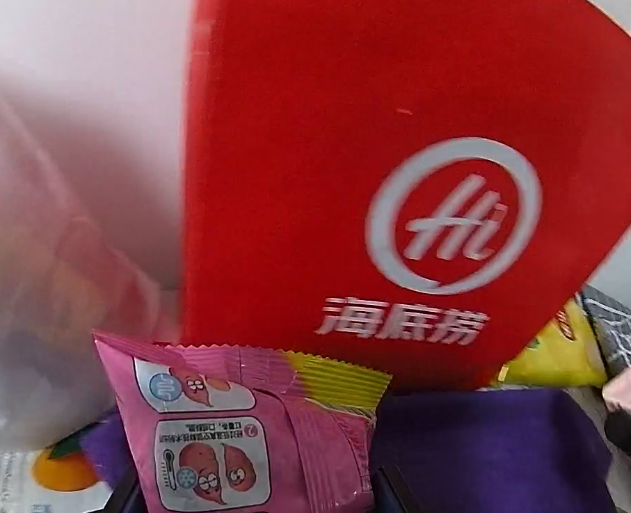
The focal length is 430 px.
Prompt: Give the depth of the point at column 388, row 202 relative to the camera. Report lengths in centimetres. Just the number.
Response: 16.9

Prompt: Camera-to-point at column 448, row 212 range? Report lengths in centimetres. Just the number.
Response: 17.7

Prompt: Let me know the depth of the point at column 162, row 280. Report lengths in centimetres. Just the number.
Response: 29.8

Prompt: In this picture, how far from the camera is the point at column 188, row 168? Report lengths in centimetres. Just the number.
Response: 14.5

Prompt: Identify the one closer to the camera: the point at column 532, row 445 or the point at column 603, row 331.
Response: point at column 532, row 445

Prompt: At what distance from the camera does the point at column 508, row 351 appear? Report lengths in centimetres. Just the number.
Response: 25.7

